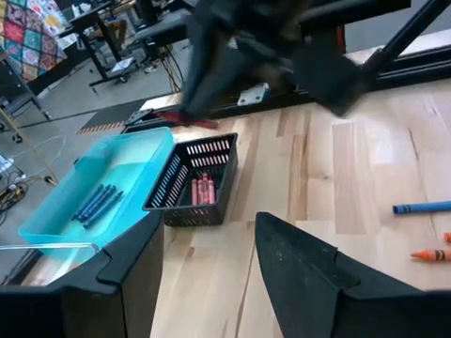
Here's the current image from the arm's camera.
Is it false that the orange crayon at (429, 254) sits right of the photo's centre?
no
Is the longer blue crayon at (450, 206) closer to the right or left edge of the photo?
right
